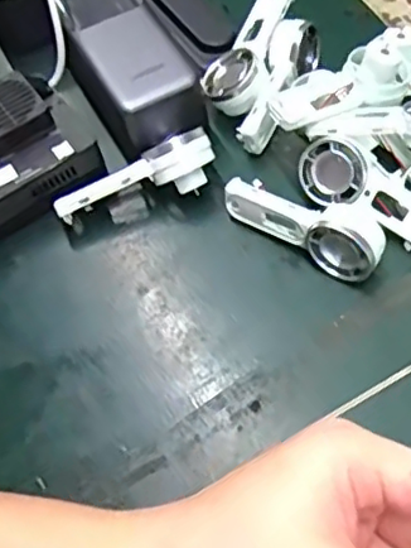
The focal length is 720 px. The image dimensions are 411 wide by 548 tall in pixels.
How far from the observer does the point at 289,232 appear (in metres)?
0.397

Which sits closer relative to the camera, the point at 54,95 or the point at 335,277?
the point at 335,277

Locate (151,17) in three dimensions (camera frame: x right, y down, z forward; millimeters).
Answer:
(-34, -161, 447)

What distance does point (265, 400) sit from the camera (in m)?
0.366

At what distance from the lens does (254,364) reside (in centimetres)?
37.5

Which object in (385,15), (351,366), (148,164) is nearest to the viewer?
(351,366)

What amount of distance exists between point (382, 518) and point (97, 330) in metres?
0.185

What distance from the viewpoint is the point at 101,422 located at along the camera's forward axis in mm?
365

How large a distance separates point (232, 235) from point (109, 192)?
0.242ft

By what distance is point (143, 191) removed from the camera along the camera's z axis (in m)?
0.438

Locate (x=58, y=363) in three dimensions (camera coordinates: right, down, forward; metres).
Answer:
(-0.076, 0.046, 0.390)

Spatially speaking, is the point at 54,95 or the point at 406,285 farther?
the point at 54,95

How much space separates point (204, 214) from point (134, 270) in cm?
5.4

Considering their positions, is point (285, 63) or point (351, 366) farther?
point (285, 63)

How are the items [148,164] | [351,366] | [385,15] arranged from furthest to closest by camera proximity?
[385,15], [148,164], [351,366]

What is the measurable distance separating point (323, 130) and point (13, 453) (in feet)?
0.762

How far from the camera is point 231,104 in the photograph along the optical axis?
0.431m

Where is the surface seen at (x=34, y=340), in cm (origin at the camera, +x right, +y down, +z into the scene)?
(-9.0, 3.4, 39.6)

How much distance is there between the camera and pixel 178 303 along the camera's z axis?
39.7cm

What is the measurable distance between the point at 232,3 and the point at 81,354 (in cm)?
26.2

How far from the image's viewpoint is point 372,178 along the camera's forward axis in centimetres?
39.1

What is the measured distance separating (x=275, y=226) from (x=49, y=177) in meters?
0.130

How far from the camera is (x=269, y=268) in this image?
402 mm
